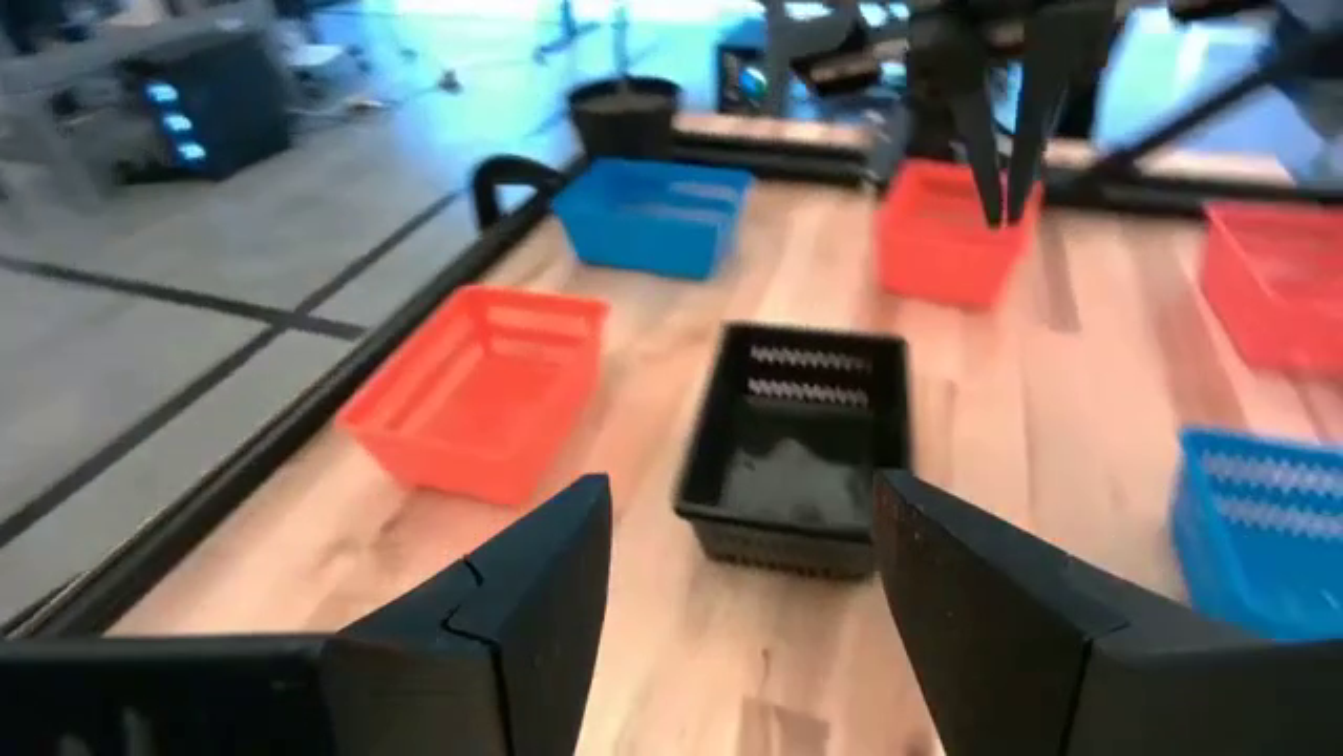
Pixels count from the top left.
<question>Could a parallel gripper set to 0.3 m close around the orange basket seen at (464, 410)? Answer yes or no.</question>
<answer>yes</answer>
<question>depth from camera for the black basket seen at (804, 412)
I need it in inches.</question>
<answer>Close to 17.4 in.</answer>
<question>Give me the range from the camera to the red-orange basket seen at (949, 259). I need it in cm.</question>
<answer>It's 51.4 cm away.</answer>
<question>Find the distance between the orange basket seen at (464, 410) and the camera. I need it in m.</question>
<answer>It's about 0.458 m away.</answer>
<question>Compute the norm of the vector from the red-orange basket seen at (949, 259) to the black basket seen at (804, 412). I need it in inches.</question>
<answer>Somewhere around 7.2 in.</answer>
